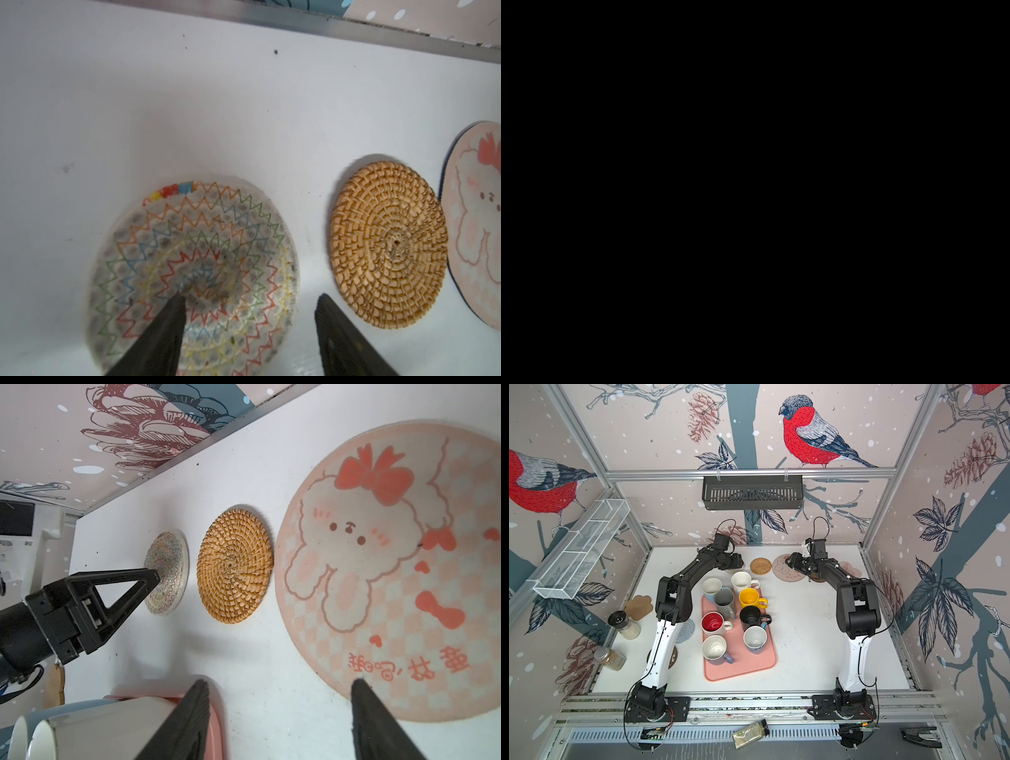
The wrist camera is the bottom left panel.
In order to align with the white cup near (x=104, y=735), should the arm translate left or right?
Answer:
left
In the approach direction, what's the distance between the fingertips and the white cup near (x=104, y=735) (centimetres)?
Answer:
5.6
